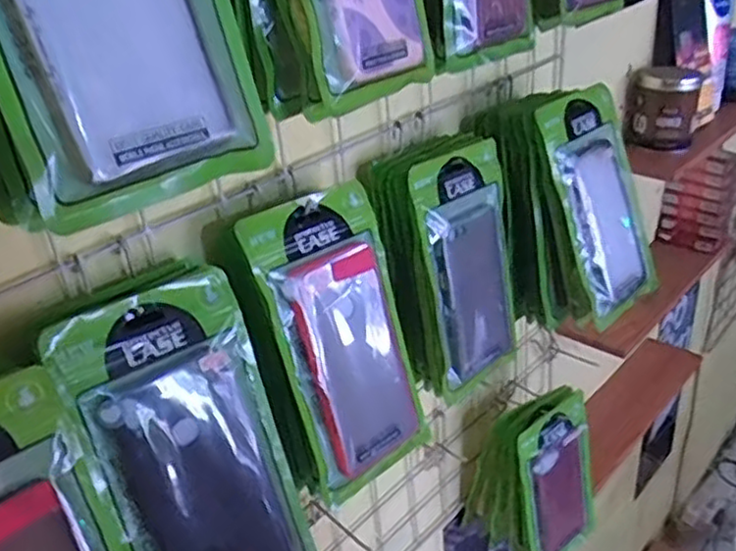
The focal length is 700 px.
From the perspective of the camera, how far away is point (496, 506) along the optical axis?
84.3 cm

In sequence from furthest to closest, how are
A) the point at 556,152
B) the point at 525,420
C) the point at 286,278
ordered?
1. the point at 525,420
2. the point at 556,152
3. the point at 286,278

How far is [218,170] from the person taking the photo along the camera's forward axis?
1.065 ft

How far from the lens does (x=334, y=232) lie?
48.5 centimetres

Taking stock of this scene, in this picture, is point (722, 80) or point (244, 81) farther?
point (722, 80)

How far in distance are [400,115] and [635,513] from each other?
1.35 m

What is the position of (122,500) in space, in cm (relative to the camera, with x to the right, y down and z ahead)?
(-13.4, 12.3, 37.9)

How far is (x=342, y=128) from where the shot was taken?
0.54 meters

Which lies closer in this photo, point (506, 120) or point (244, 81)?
point (244, 81)

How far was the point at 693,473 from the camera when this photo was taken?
2032 mm

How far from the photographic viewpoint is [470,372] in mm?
613

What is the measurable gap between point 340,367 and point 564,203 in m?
0.26

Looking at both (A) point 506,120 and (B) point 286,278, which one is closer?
(B) point 286,278

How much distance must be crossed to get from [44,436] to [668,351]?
44.69 inches

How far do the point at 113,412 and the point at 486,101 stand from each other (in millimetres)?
460

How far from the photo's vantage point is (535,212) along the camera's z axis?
63.7cm

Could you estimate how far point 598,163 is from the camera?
63.7 cm

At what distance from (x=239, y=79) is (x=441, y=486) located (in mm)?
626

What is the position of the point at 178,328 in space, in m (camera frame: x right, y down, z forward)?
(-0.110, 0.031, 0.402)

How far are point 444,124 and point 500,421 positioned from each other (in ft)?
1.15

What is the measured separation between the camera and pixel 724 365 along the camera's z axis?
2070 millimetres

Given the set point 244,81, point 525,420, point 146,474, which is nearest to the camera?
point 244,81

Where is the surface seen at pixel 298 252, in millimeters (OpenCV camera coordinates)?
(-46, -15, 467)
